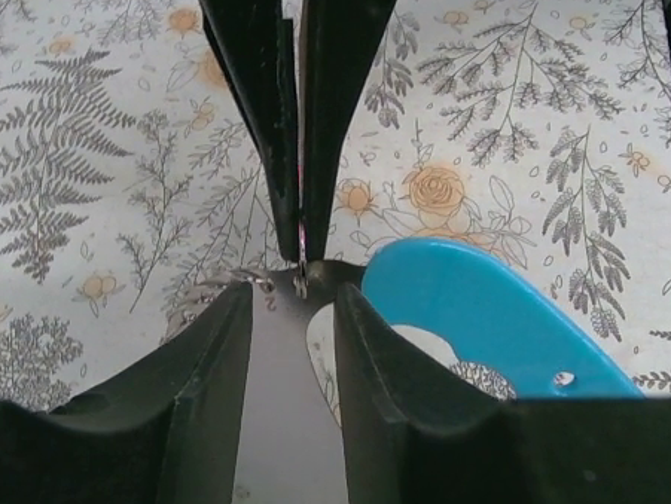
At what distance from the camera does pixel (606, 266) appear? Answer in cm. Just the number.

25.7

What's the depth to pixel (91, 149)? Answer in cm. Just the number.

31.0

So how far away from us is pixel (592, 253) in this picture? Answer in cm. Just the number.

26.0

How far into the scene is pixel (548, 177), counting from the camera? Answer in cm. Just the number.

27.9

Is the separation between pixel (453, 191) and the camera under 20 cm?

No.

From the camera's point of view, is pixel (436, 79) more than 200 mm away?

Yes.

